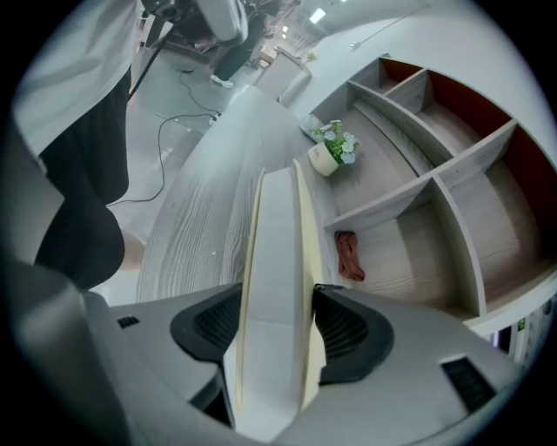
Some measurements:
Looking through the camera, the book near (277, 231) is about 4.8 inches away.
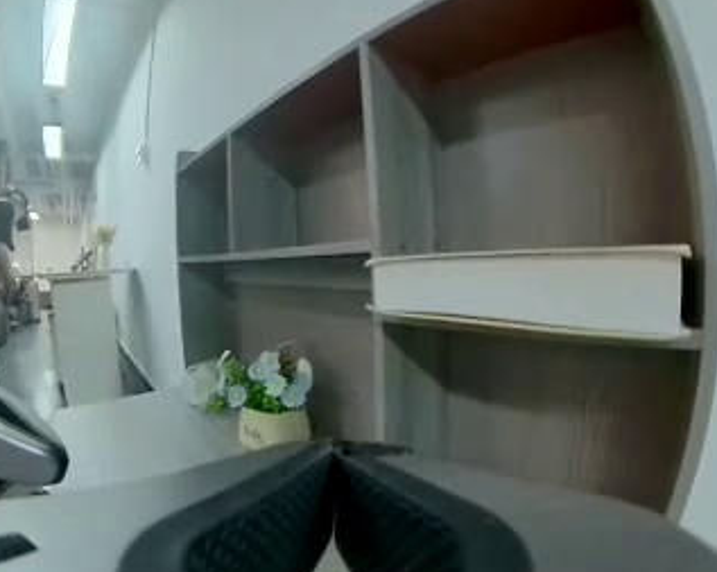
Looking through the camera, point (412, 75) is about 14.1 inches away.
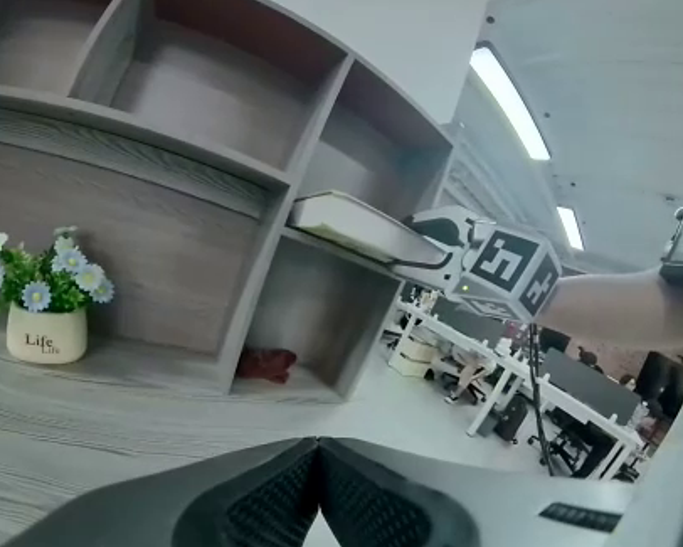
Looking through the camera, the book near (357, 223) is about 12.2 inches away.
